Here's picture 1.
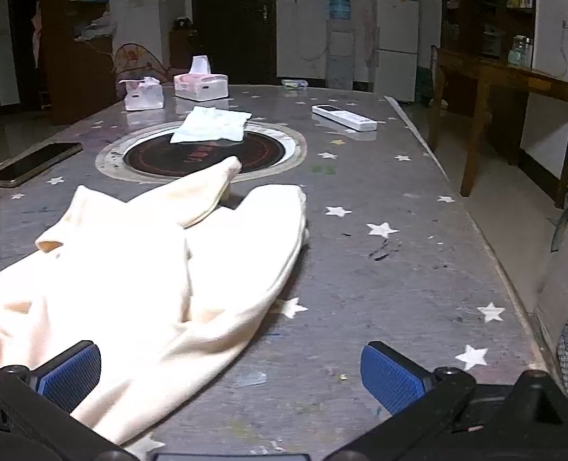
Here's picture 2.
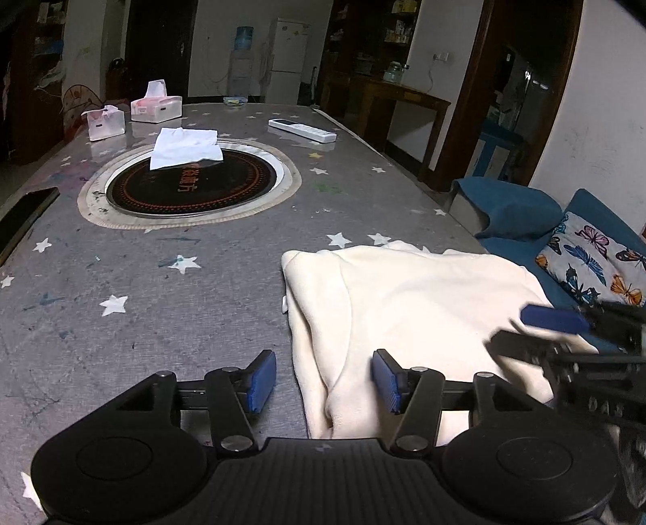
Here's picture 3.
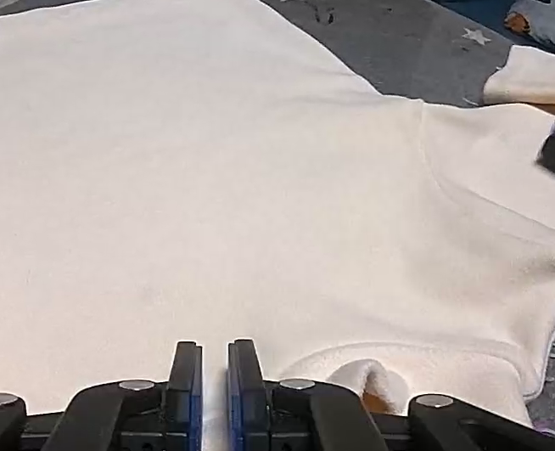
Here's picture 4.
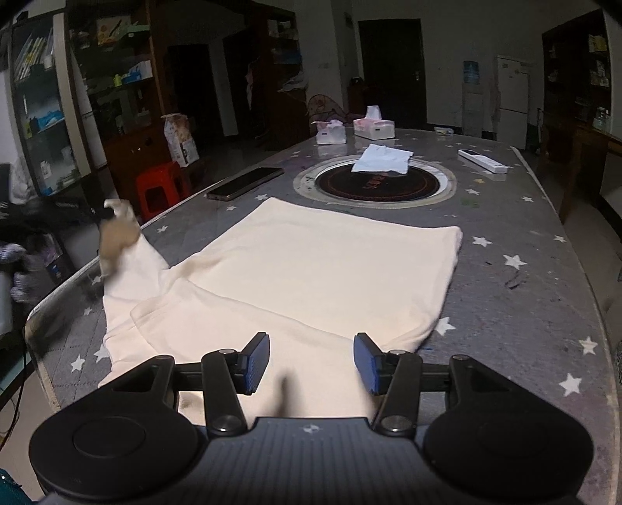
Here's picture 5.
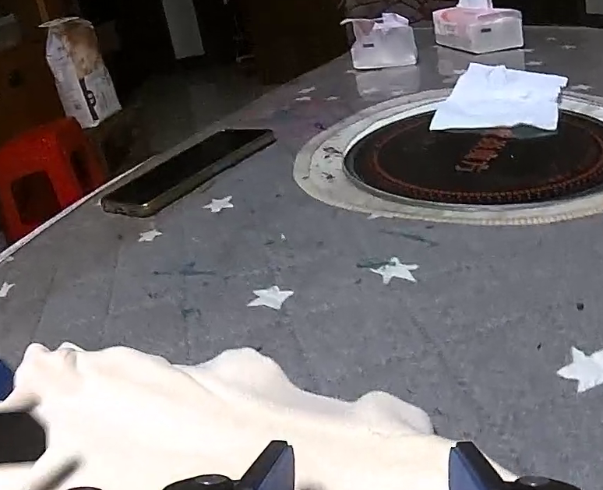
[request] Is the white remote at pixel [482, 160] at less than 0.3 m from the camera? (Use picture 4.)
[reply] No.
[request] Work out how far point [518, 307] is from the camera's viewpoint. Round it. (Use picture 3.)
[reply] 0.2 m.
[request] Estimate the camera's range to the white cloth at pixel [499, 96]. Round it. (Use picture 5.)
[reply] 0.5 m.
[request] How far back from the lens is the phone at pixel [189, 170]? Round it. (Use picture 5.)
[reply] 0.5 m.
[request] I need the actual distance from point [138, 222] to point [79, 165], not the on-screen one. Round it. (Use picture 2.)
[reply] 0.3 m.
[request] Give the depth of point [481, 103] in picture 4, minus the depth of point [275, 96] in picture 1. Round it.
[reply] 2.3 m.
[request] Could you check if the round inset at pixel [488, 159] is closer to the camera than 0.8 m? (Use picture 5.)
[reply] Yes.
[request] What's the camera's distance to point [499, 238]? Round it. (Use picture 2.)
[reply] 1.1 m.
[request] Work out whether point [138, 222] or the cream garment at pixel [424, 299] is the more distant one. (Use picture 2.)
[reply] Point [138, 222].
